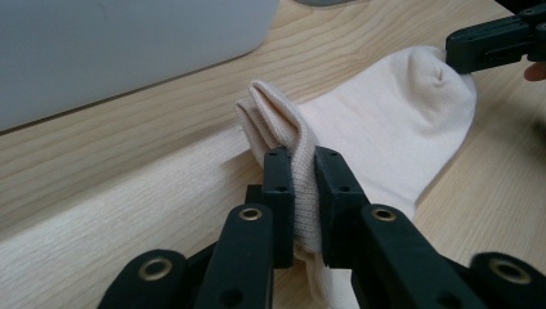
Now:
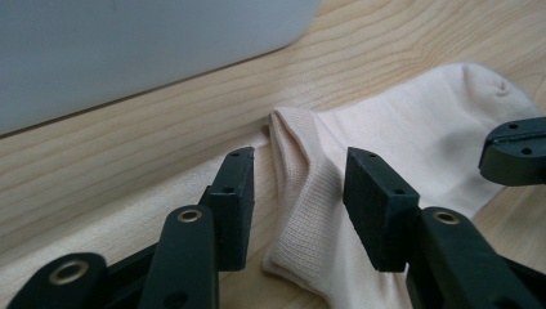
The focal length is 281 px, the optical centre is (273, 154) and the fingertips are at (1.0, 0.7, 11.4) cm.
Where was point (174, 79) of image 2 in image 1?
[154, 81]
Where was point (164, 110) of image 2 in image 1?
[146, 107]
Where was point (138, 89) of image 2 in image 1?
[123, 89]
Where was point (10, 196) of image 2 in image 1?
[16, 179]
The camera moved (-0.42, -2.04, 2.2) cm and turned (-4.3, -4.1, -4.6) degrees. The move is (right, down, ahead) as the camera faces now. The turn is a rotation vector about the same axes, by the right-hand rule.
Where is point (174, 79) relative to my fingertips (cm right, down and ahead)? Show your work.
Same point in image 1: (154, 81)
Lens distortion: small
Without the rotation = (154, 81) rotated by (4.3, 4.1, 4.6) degrees = (182, 52)
Disparity in y = 52 - 79 = -27 px
Pixels from centre = 52 - 154 = -102 px
Depth = (focal length * move down - pixels from centre * move ahead) / disparity = (281 * (-2.04) - (-102) * 2.2) / (-27) = (-573.24 - (-224.4)) / (-27) = -348.84 / (-27) = 12.9 cm
Right of the camera = (x - centre x) * depth / focal length = (174 - 273) * 12.9 / 281 = -4.5 cm
Down from the camera = (y - centre y) * depth / focal length = (79 - 154) * 12.9 / 281 = -3.4 cm
Offset = (right, down, depth) - fingertips = (-4.5, -3.4, 12.9) - (1.0, 0.7, 11.4) = (-5.5, -4.1, 1.5) cm
Between the fingers? no
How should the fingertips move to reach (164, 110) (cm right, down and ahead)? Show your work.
Same point in image 1: (146, 107)
Lens distortion: small
Without the rotation = (146, 107) rotated by (4.3, 4.1, 4.6) degrees = (173, 78)
Disparity in y = 78 - 110 = -32 px
Pixels from centre = 78 - 154 = -76 px
Depth = (focal length * move down - pixels from centre * move ahead) / disparity = (281 * (-2.04) - (-76) * 2.2) / (-32) = (-573.24 - (-167.2)) / (-32) = -406.04 / (-32) = 12.7 cm
Right of the camera = (x - centre x) * depth / focal length = (164 - 273) * 12.7 / 281 = -4.9 cm
Down from the camera = (y - centre y) * depth / focal length = (110 - 154) * 12.7 / 281 = -2.0 cm
Offset = (right, down, depth) - fingertips = (-4.9, -2.0, 12.7) - (1.0, 0.7, 11.4) = (-5.9, -2.7, 1.3) cm
Between the fingers? no
